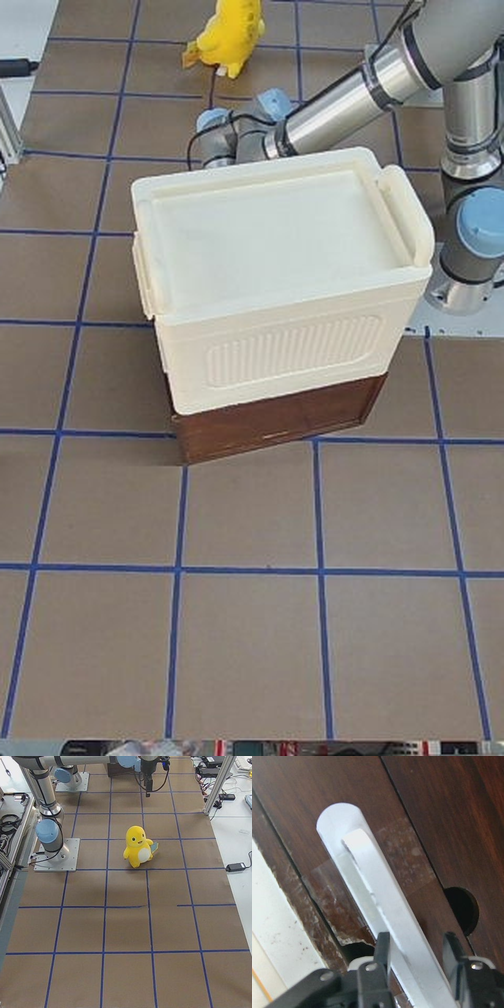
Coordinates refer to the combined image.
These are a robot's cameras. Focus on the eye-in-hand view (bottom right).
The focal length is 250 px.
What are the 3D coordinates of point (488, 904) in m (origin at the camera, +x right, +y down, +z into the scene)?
(0.081, 0.017, 0.176)

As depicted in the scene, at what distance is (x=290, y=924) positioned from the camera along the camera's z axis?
0.528 ft

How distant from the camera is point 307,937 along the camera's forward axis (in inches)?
6.44

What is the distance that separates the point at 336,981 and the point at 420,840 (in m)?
0.105

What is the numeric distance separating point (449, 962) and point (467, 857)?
0.077 meters

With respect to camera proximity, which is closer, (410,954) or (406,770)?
(410,954)

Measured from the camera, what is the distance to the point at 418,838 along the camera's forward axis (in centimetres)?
16.8

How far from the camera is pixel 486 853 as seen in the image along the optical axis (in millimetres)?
174

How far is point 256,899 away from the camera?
6.20 inches

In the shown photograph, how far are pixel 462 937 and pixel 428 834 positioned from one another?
0.257ft

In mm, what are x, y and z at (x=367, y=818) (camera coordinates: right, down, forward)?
(-7, -41, 161)

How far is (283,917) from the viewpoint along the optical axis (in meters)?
0.160

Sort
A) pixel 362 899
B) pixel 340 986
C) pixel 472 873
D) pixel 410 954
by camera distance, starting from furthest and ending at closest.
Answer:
pixel 472 873
pixel 362 899
pixel 410 954
pixel 340 986

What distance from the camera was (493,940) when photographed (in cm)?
17.8

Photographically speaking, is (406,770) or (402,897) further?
(406,770)

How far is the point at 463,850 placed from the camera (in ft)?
0.564

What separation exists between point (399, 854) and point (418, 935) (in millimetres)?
58
